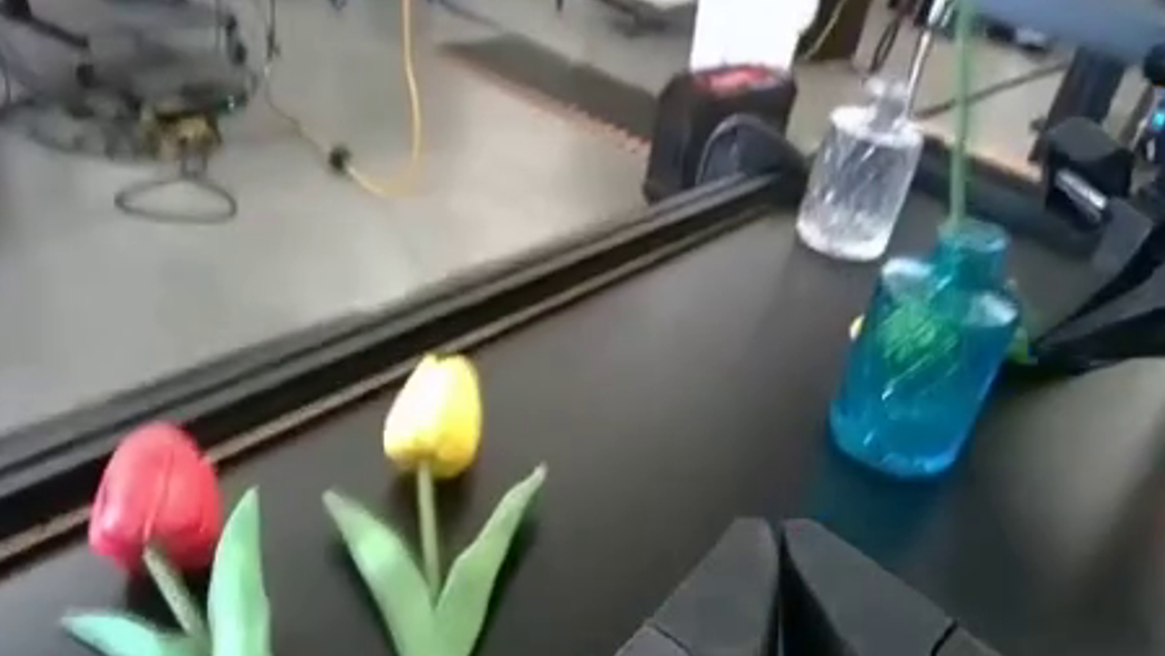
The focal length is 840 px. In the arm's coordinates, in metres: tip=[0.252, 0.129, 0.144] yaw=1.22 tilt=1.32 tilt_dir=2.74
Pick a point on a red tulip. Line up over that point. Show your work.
Red tulip: pixel (156, 512)
Where the gripper would land: below the picture
Error right in the picture ≈ -0.153 m
Error up in the picture ≈ 0.106 m
Picture right, in the arm's axes = (cos(yaw), sin(yaw)) = (cos(1.22), sin(1.22)) = (0.344, 0.939)
Picture up, in the arm's axes = (-sin(yaw), cos(yaw)) = (-0.939, 0.344)
Move = error right · picture right + error up · picture up = -0.153 · (0.344, 0.939) + 0.106 · (-0.939, 0.344) = (-0.152, -0.107) m
Target = tip + move = (0.252, 0.129) + (-0.152, -0.107) = (0.100, 0.022) m
Distance to move = √((-0.152)² + (-0.107)²) = 0.186 m
Lined up to begin with (within 0.02 m)? 0.186 ≥ 0.02, so no
